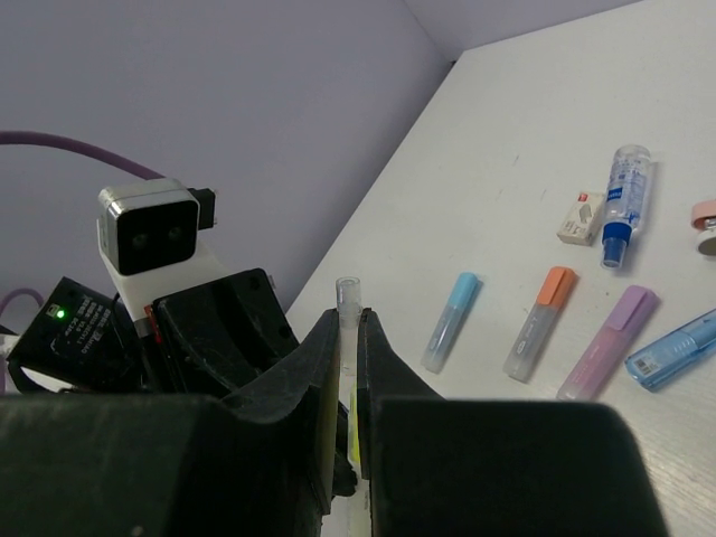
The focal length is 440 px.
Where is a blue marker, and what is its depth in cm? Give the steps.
Pixel: (465, 290)
Edge pixels: (428, 370), (472, 274)
Span in pixels = √((472 - 428)² + (370 - 274)²) = 106 px
Real span ≈ 11.8 cm
Distance = focal length · real span / span in pixels = 440 · 11.8 / 106 = 49.0 cm
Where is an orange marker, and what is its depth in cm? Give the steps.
Pixel: (561, 280)
Edge pixels: (514, 377), (566, 268)
Span in pixels = √((566 - 514)² + (377 - 268)²) = 121 px
Real span ≈ 11.4 cm
Distance = focal length · real span / span in pixels = 440 · 11.4 / 121 = 41.5 cm
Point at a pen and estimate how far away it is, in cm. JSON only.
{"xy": [638, 302], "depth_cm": 35.2}
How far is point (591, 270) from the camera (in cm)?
41.3
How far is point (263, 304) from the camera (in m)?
0.235
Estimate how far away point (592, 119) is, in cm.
51.9
